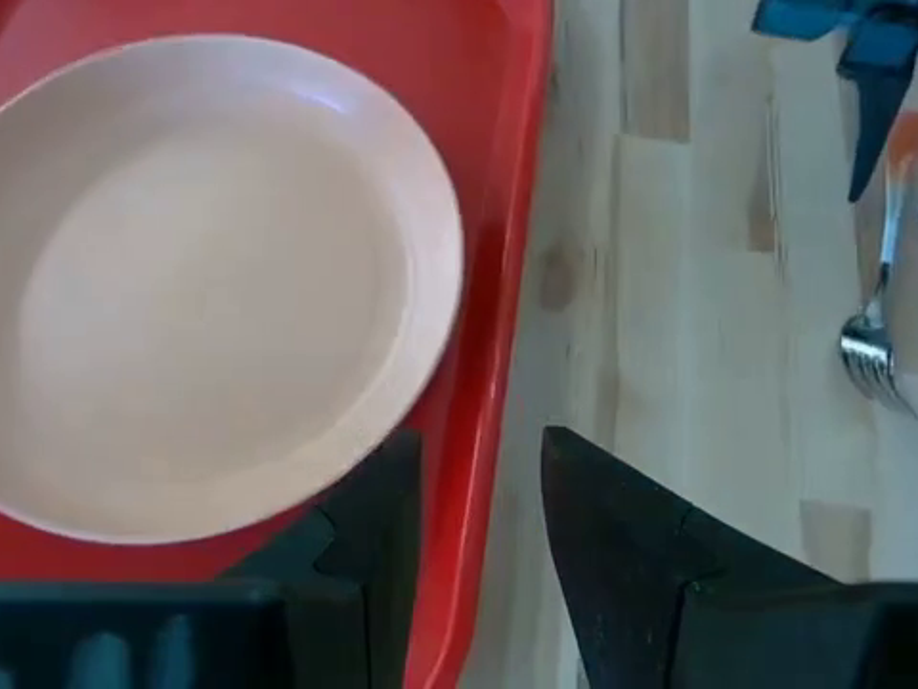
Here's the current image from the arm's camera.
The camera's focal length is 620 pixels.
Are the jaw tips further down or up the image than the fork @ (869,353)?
Down.
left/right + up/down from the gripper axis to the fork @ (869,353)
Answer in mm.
Right by 206 mm, down by 50 mm.
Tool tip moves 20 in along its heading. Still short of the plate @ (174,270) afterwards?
No.
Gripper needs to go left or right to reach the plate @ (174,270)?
Left.
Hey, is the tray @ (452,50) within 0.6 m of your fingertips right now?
Yes.
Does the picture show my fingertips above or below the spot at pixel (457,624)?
Above.
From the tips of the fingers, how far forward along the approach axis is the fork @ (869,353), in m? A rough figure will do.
Approx. 0.19 m.
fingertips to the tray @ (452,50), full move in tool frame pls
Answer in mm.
Right by 1 mm, up by 98 mm, forward by 313 mm.
